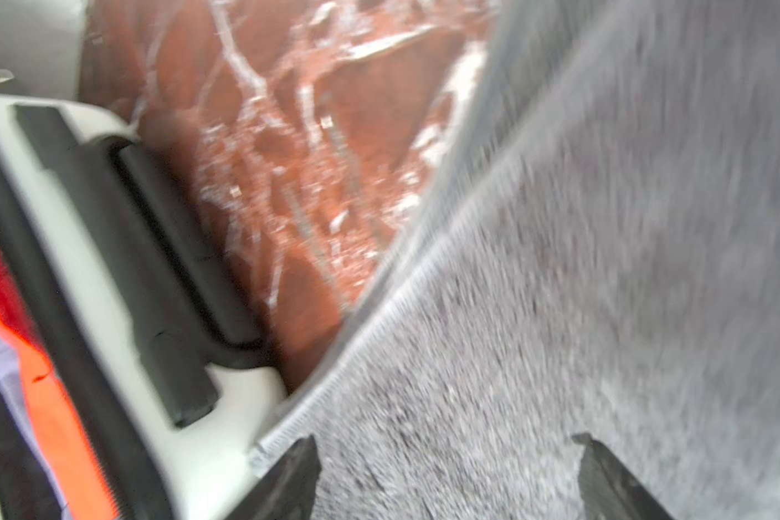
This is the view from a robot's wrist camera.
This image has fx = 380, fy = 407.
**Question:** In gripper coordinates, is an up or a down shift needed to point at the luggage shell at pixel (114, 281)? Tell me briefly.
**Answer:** You'd move down.

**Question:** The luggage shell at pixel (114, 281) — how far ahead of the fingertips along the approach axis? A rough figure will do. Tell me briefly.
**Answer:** Looks like 114 millimetres.

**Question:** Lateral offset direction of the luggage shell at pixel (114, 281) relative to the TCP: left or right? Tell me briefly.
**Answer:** left

